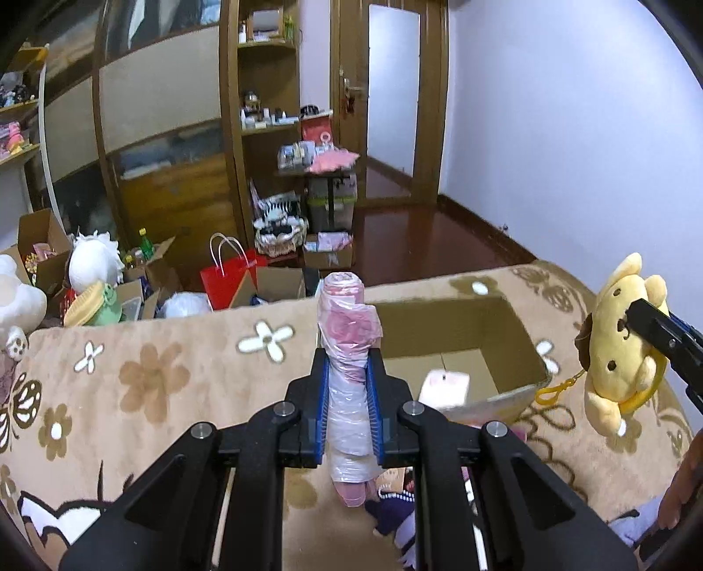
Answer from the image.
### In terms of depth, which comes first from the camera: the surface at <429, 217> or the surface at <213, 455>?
The surface at <213, 455>

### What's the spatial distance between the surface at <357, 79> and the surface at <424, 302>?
Approximately 179 cm

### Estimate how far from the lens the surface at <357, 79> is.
Approximately 142 cm

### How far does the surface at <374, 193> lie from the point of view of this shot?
Approximately 202 cm

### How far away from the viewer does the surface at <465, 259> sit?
Approximately 150 cm

